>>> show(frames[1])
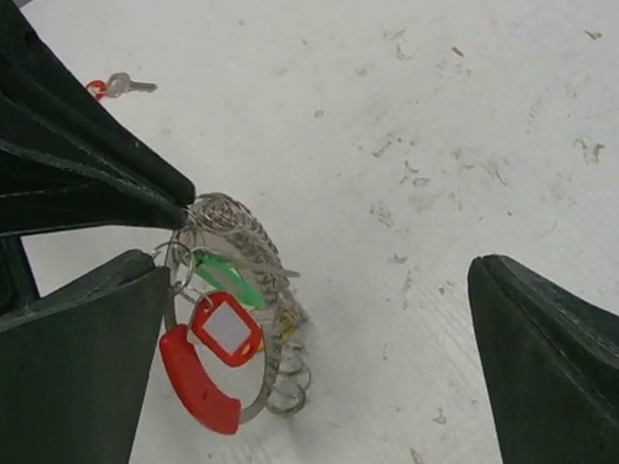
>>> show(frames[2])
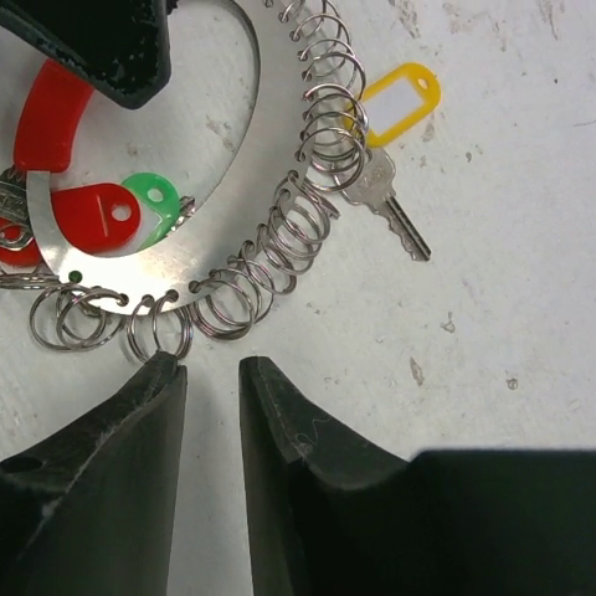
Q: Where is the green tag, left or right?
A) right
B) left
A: B) left
